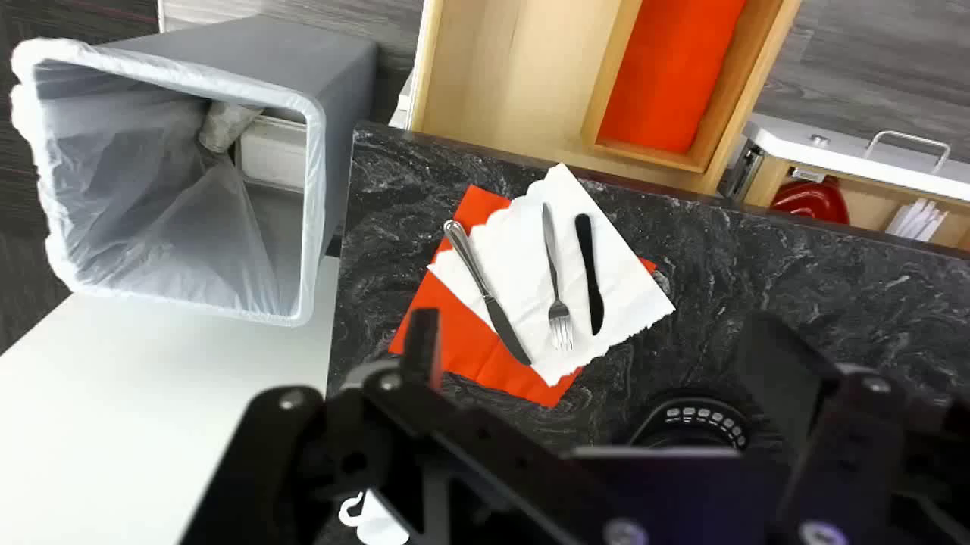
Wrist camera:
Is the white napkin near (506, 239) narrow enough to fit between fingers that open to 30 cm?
yes
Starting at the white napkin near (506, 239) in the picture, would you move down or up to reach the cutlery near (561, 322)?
down
